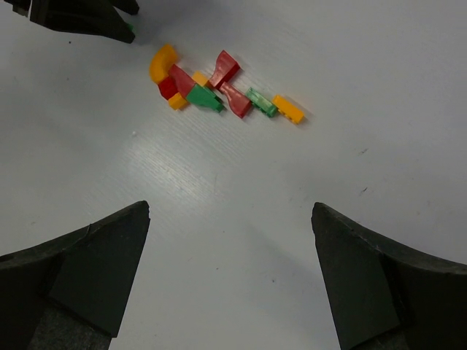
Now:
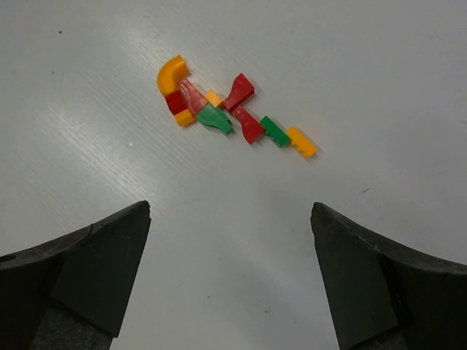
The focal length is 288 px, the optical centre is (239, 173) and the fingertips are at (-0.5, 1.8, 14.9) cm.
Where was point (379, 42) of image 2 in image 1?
out of view
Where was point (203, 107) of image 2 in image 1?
[191, 88]
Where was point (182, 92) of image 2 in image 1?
[172, 77]
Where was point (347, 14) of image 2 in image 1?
out of view
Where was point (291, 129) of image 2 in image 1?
[277, 97]
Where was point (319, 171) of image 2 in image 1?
[312, 136]
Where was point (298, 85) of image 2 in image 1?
[281, 53]
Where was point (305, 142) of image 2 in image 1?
[292, 109]
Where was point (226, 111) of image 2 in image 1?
[213, 89]
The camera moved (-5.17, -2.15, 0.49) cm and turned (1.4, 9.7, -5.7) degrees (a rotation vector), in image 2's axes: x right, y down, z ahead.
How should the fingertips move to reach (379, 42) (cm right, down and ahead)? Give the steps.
In image 1: out of view, so can't triangulate
Depth ≈ 27.0 cm
Right of the camera ≈ 13.4 cm
Down from the camera ≈ -12.4 cm
Offset = (right, down, depth) - fingertips = (13.4, -12.4, 27.0) - (-0.5, 1.8, 14.9) = (13.9, -14.2, 12.1) cm
If I closed now, would that point be between the fingertips? no
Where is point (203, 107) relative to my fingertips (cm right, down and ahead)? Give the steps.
In image 1: (191, 88)
Lens distortion: small
With the camera's turn undone = (191, 88) rotated by (-1.4, -9.7, 5.7) degrees = (148, 85)
Shift in x = 148 - 203 = -55 px
Pixels from centre = 148 - 239 = -91 px
Depth = (focal length × move right - pixels from centre × move ahead) / shift = (288 × (-5.17) - (-91) × 0.49) / (-55) = (-1488.96 - (-44.59)) / (-55) = -1444.37 / (-55) = 26.3 cm
Right of the camera = (x - centre x) × depth / focal length = (203 - 239) × 26.3 / 288 = -3.3 cm
Down from the camera = (y - centre y) × depth / focal length = (107 - 173) × 26.3 / 288 = -6.0 cm
Offset = (right, down, depth) - fingertips = (-3.3, -6.0, 26.3) - (-0.5, 1.8, 14.9) = (-2.8, -7.8, 11.4) cm
If I closed now, would that point be between the fingertips? no
